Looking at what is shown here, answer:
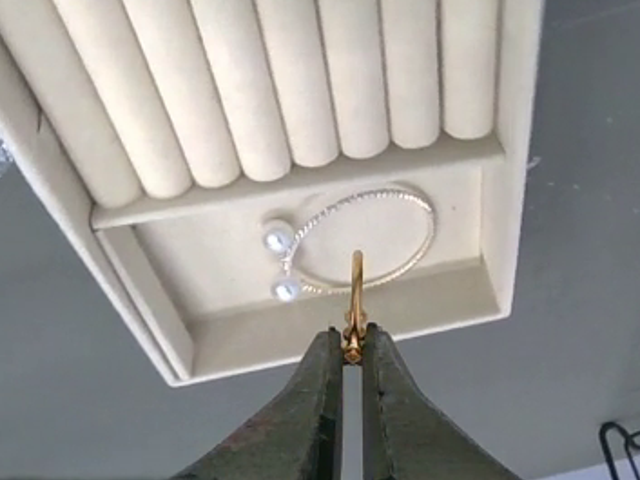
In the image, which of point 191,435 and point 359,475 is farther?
point 191,435

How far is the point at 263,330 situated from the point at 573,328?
0.531 feet

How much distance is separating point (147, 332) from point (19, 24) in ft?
0.368

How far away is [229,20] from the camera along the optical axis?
174mm

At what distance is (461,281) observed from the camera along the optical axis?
27.6cm

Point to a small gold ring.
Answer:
(356, 281)

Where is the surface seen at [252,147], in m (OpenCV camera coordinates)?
(-0.019, -0.026, 0.204)

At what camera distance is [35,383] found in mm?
311

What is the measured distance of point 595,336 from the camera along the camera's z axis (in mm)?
351

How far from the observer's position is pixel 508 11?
0.180 metres

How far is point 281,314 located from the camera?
0.915 ft

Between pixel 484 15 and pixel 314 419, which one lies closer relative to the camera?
pixel 314 419

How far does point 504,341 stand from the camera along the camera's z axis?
34.3cm

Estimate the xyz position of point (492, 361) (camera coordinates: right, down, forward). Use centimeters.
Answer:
(8.8, 6.2, 35.6)

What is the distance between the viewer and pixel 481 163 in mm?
215

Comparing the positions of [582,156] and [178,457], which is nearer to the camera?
[582,156]

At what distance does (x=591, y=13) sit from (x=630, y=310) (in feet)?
0.598

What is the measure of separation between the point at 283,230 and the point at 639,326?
0.692 feet
